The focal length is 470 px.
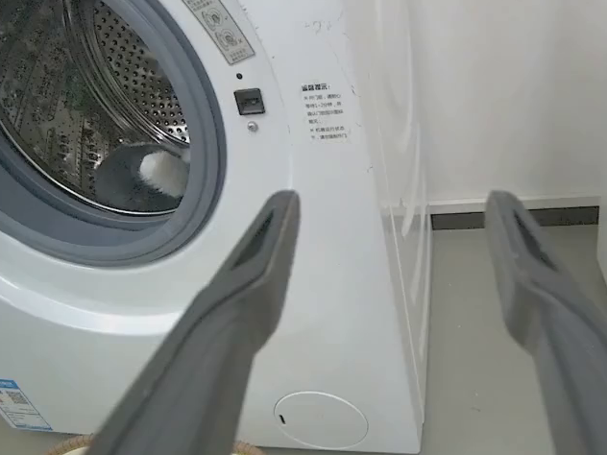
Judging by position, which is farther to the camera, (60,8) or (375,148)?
(60,8)

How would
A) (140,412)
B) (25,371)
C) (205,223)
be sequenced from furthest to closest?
1. (25,371)
2. (205,223)
3. (140,412)

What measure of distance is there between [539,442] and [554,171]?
1.649ft

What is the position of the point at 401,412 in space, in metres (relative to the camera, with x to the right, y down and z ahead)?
(0.113, 0.210, 0.552)

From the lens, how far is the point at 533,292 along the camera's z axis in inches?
3.32

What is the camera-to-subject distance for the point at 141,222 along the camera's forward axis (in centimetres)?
60.1

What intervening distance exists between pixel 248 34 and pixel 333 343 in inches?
12.40

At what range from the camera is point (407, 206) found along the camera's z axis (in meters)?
0.604

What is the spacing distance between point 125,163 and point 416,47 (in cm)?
51.1

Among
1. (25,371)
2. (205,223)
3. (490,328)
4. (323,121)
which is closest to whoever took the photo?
(323,121)

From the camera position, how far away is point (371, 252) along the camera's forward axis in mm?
433

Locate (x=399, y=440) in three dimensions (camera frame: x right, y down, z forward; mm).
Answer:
(115, 255, 583)

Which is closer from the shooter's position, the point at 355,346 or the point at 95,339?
the point at 355,346

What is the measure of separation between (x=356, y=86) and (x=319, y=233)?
143 mm

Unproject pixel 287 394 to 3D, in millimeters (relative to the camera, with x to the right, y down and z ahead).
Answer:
(-16, 191, 578)

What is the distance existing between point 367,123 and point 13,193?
43.4cm

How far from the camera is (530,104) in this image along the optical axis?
79.5 centimetres

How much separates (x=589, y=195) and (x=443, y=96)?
0.354 m

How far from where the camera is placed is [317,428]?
0.603m

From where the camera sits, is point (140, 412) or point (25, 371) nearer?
point (140, 412)

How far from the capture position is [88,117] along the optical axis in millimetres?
646

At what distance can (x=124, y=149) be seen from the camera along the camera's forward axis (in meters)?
0.643

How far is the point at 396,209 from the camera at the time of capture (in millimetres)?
495
